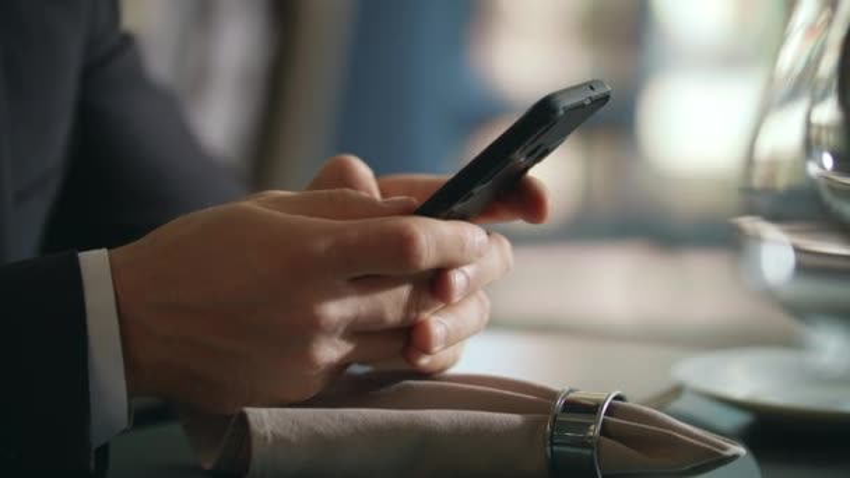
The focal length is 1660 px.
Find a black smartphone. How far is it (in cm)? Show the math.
Location: (516, 151)
Edges: (432, 217), (603, 81)
Size in pixels = √((603 − 432)² + (217 − 81)²) = 218 px
True size ≈ 9.2 cm
Depth = focal length × true size / size in pixels = 1660 × 9.2 / 218 = 70.1 cm
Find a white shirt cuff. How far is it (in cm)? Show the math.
Location: (104, 350)
Edges: (95, 250), (109, 439)
Size in pixels = √((109 − 95)² + (439 − 250)²) = 190 px
True size ≈ 8.2 cm
Depth = focal length × true size / size in pixels = 1660 × 8.2 / 190 = 71.6 cm
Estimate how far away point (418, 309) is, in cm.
74.2
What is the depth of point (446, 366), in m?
0.788
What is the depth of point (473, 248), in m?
0.722
